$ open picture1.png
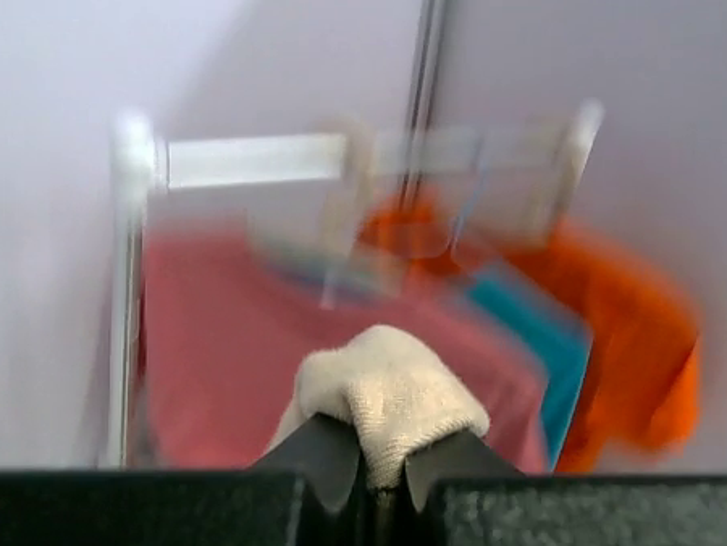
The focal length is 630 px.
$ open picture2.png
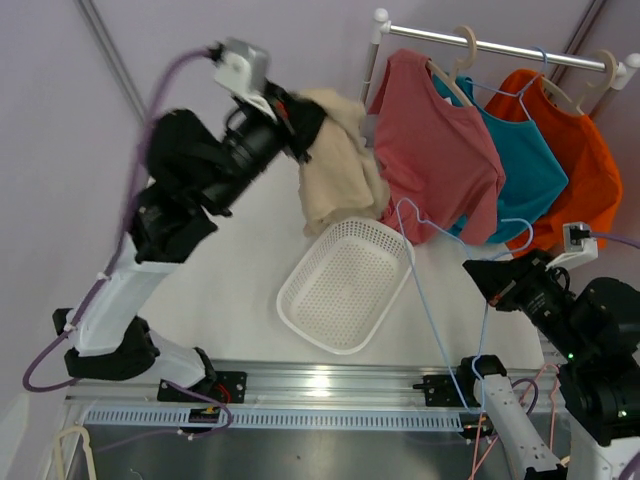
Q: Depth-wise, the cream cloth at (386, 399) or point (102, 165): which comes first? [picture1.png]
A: The cream cloth at (386, 399)
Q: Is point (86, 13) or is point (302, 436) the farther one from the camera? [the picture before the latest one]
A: Point (86, 13)
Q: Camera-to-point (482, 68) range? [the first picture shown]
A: 85.9 centimeters
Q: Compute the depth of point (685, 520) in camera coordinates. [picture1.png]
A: 3.2 centimeters
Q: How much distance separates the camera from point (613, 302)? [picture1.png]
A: 70.5 centimeters
